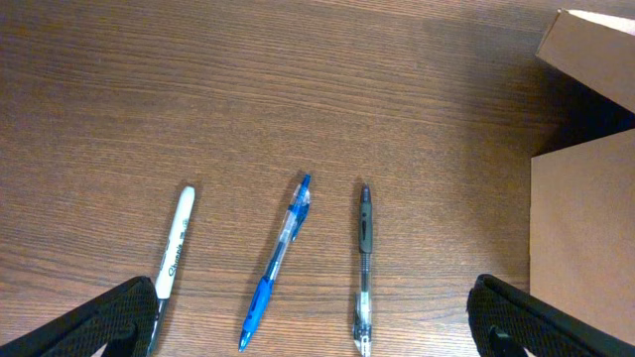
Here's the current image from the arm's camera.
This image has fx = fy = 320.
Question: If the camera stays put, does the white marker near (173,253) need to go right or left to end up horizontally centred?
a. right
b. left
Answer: a. right

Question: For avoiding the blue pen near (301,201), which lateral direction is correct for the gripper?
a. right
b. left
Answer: a. right

